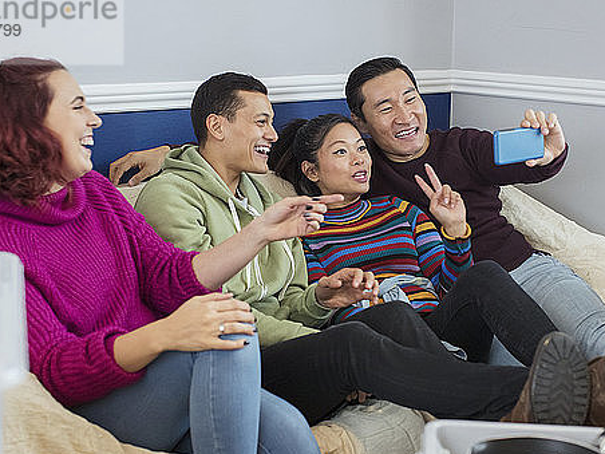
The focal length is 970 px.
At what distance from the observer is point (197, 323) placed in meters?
1.45

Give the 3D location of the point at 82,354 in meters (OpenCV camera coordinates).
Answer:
(-0.33, 0.19, 1.47)

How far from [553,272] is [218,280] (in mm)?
852

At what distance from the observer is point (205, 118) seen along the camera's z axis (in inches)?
82.9

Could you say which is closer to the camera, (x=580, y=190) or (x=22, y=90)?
(x=22, y=90)

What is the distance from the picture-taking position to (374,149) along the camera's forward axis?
7.94 feet

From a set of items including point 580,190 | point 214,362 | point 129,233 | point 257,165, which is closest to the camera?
point 214,362

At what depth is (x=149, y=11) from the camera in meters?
2.37

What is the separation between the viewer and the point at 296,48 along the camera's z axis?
2655 millimetres

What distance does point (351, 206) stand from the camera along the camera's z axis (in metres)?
2.23

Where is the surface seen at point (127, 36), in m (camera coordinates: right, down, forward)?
(-0.42, -0.46, 2.35)

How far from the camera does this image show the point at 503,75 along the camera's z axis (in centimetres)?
287

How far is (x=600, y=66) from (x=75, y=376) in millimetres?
1745

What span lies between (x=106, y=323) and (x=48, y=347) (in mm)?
168

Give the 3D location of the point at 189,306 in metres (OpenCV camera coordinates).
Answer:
(-0.17, 0.12, 1.46)

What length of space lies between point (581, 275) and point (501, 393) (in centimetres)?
89

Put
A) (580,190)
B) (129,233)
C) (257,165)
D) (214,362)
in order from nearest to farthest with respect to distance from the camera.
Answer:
(214,362) → (129,233) → (257,165) → (580,190)

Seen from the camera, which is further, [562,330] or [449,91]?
[449,91]

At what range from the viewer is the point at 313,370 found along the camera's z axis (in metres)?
1.71

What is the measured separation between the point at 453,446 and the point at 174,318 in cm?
53

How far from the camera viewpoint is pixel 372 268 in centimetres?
216

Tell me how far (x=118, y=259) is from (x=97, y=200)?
0.12 m

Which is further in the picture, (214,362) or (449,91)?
(449,91)
